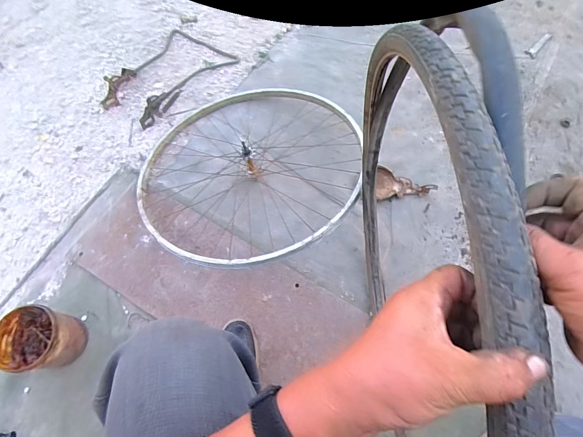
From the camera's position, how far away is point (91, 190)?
3.033 ft

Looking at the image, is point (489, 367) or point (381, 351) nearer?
point (489, 367)

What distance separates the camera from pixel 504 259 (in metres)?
0.209

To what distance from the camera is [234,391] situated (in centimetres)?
31.9

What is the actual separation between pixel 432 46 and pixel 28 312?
2.758 feet

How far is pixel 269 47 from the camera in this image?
1129 mm

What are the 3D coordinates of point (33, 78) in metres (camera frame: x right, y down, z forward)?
(-0.762, -0.413, 1.017)

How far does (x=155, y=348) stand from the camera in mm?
306

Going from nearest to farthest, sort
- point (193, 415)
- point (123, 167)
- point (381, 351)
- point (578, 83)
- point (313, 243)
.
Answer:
1. point (381, 351)
2. point (193, 415)
3. point (313, 243)
4. point (123, 167)
5. point (578, 83)

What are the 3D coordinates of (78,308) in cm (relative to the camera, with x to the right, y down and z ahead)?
(-49.5, 21.0, 80.2)

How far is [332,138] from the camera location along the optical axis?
0.976 meters

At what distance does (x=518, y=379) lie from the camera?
186 mm

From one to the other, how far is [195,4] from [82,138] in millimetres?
616

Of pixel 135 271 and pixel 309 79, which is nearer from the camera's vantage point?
pixel 135 271

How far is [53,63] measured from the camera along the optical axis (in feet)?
3.458

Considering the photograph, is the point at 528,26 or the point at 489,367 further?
the point at 528,26

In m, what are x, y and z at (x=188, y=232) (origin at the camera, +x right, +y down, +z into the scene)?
(-0.253, 0.034, 0.844)

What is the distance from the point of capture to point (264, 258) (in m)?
0.718

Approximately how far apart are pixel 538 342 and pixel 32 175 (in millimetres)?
1135

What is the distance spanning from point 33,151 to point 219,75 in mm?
571

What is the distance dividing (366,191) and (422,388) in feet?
1.936

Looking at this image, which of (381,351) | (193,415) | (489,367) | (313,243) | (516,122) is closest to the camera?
(489,367)

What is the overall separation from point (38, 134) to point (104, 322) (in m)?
0.585
